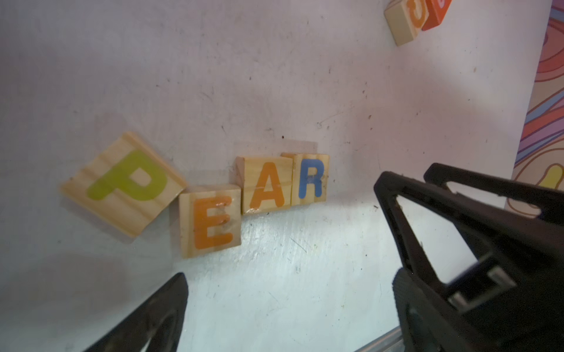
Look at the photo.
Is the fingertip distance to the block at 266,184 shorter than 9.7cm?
yes
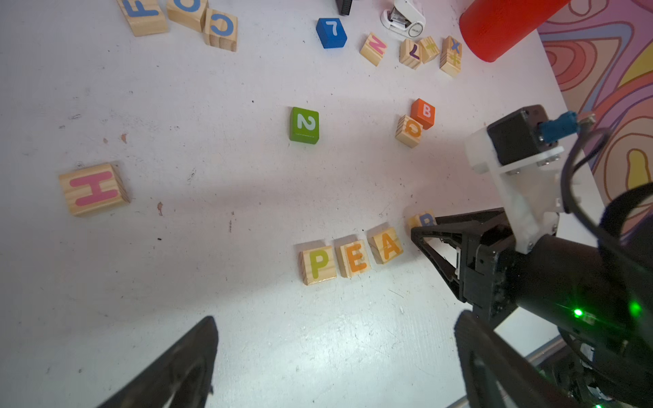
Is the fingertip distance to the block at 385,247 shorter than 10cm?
no
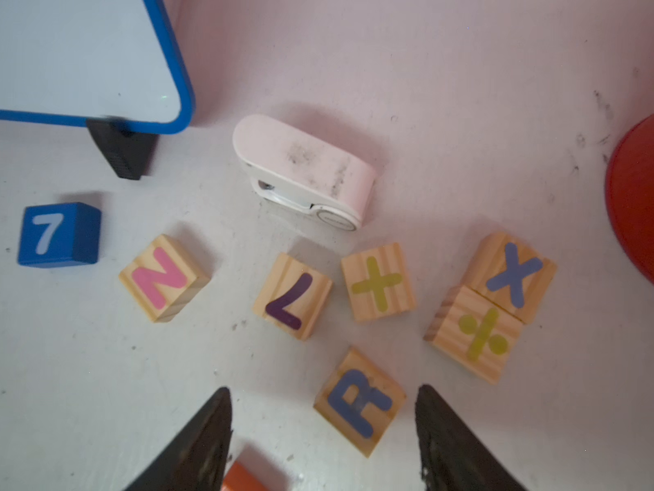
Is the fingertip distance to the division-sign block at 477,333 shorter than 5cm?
no
